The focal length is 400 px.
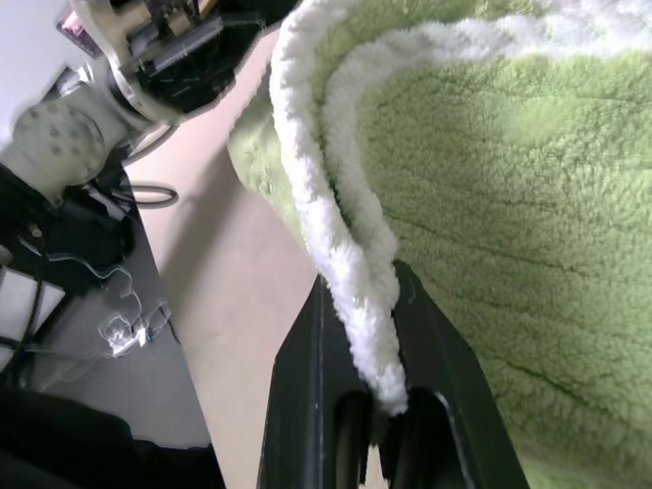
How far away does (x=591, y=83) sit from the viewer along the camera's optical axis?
94mm

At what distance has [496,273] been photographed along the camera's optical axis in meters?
0.090

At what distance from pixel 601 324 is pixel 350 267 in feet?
0.169

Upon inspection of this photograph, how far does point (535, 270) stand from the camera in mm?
87

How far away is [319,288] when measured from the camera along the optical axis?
68 millimetres

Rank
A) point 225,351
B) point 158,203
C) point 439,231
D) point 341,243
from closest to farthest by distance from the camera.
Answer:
point 341,243
point 439,231
point 225,351
point 158,203

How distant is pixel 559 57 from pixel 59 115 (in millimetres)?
276

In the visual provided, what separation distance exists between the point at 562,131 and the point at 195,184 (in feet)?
0.950

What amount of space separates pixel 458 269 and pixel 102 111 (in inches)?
10.19

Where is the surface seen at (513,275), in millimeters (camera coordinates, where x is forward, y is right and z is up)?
(88, 42, -7)

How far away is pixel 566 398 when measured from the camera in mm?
74

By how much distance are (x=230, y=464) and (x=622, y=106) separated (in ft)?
0.640

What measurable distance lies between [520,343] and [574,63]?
0.068 meters

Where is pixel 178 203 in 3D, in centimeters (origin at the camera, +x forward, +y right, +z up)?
(33.7, -11.9, 3.4)

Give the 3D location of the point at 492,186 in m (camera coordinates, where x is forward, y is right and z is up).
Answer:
(0.095, 0.040, 0.013)

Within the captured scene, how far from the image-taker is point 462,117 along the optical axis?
10.2cm

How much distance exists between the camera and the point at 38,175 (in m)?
0.255

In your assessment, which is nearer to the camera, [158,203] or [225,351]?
[225,351]

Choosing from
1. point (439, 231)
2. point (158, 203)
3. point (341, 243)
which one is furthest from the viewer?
point (158, 203)

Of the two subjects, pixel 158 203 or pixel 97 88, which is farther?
pixel 158 203

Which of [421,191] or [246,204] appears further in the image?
[246,204]

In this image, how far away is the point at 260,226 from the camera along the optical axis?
9.71 inches

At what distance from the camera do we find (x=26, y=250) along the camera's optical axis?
0.915ft
